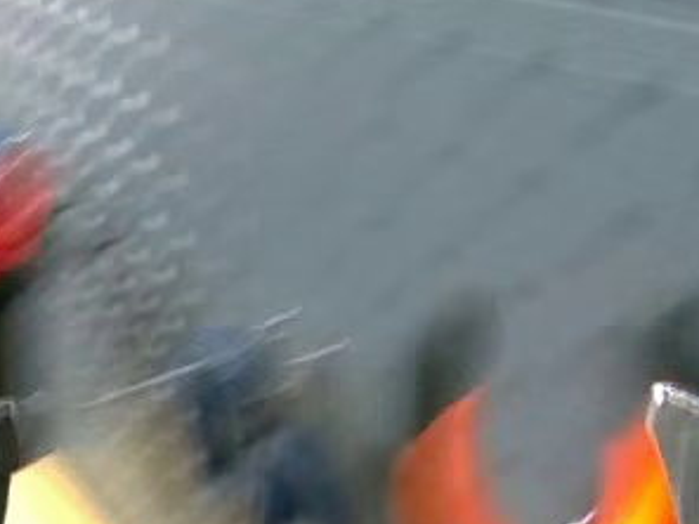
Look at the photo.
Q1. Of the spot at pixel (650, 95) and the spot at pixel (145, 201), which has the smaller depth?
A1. The spot at pixel (650, 95).

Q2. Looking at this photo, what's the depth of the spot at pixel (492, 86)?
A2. 21.9 cm.

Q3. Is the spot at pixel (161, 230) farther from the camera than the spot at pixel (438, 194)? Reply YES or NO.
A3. YES.

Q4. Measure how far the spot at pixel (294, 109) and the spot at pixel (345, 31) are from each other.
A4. 3.7 cm.

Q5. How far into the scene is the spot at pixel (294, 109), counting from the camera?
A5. 28.3 cm.

